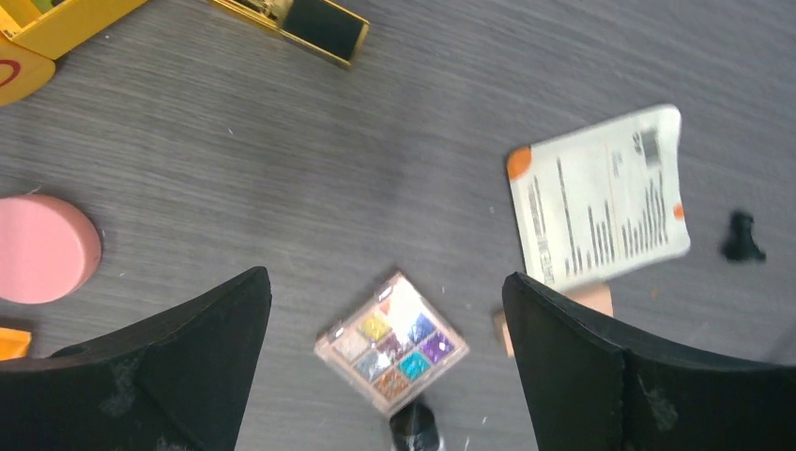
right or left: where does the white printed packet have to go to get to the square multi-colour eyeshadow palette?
left
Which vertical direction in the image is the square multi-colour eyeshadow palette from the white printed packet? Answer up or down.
down
